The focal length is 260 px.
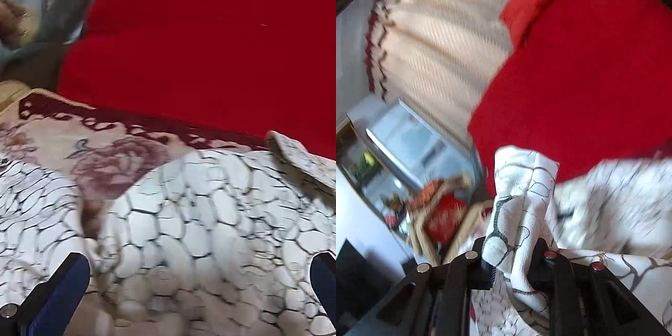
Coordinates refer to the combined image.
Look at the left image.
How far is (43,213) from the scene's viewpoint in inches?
7.91

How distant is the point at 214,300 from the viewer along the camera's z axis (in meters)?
0.152

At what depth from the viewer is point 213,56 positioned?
1.556ft

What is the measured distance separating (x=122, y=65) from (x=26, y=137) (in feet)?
0.853

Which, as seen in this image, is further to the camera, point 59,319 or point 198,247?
point 198,247

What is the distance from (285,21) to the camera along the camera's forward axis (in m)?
0.425

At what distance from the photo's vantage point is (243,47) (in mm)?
454

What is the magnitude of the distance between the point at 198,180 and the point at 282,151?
83 mm

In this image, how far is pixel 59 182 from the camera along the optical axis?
9.44 inches

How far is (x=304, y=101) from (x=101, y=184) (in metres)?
0.365

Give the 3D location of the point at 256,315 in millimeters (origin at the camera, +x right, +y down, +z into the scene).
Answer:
(59, 101, 149)

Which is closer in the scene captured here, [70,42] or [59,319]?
[59,319]

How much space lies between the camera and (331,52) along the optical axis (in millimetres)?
392

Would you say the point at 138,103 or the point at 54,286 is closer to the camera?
the point at 54,286

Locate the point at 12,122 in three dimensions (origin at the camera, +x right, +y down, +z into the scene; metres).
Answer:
(-0.347, -0.103, 0.497)

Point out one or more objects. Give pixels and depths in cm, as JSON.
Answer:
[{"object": "white patterned garment", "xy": [199, 227], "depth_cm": 20.1}]

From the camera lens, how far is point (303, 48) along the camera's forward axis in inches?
16.25

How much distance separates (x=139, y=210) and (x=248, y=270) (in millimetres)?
107
